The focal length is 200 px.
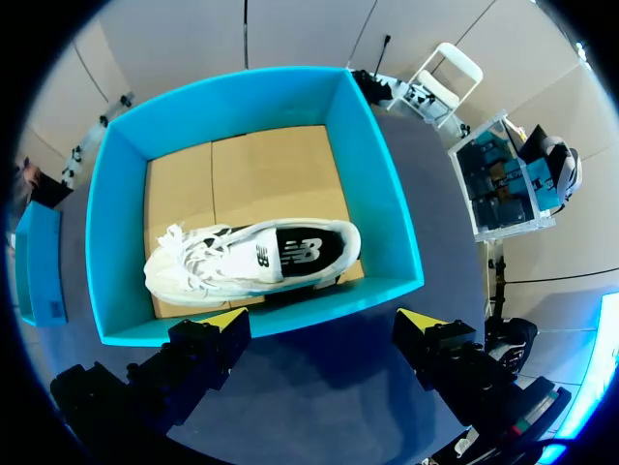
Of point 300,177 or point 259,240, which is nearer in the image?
point 259,240

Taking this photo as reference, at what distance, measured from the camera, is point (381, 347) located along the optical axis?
0.999 ft

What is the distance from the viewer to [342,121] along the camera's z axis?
27.1cm

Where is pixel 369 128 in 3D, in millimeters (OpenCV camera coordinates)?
(55, -128, 210)

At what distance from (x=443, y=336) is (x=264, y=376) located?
29.9 centimetres

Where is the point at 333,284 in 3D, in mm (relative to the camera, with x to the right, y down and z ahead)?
(14, 66, 288)

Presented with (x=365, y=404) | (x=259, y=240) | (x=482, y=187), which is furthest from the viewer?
(x=482, y=187)

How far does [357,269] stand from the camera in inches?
12.23

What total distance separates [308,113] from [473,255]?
465 mm

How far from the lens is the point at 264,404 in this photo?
247mm

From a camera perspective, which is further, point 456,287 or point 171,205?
point 456,287

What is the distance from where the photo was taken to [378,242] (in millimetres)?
252

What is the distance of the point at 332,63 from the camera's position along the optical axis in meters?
1.199

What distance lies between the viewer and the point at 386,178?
208 millimetres

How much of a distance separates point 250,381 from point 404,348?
28.4 cm

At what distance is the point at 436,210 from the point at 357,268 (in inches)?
8.69

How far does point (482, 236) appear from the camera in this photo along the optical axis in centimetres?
118.4

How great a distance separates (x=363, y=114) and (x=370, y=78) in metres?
1.651

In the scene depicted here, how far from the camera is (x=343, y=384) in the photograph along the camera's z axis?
0.281 m

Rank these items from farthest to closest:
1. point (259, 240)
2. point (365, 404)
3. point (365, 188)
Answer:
point (365, 404) > point (365, 188) > point (259, 240)

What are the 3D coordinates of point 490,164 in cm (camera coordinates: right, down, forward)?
(119.3, -52.5, 101.1)

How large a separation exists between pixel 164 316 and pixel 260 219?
0.228m

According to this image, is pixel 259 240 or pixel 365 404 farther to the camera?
pixel 365 404
